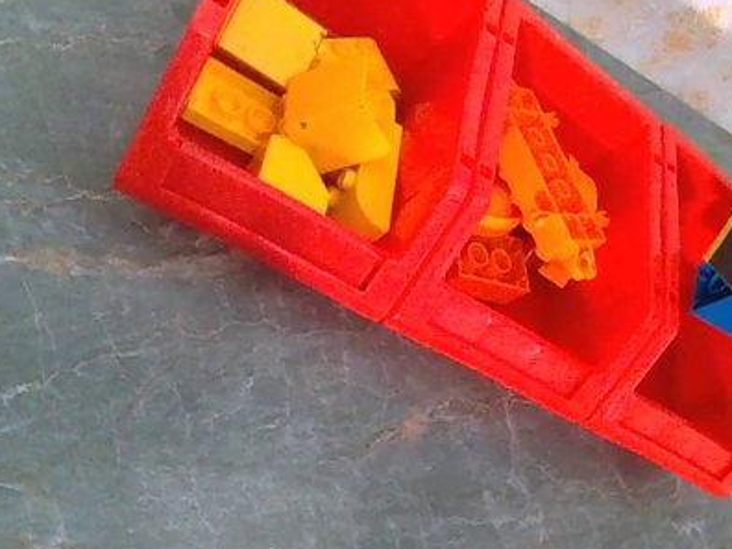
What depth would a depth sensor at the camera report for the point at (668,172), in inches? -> 15.6 inches.
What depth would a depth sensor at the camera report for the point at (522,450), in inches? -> 14.3 inches.
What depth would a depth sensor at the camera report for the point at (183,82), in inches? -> 10.5 inches.
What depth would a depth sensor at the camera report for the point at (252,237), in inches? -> 11.5 inches.
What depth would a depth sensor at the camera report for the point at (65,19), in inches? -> 12.9 inches.
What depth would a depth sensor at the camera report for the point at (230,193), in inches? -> 11.2 inches.
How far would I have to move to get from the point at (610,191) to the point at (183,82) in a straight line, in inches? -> 9.9 inches.
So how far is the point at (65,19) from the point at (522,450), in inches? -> 11.4 inches.
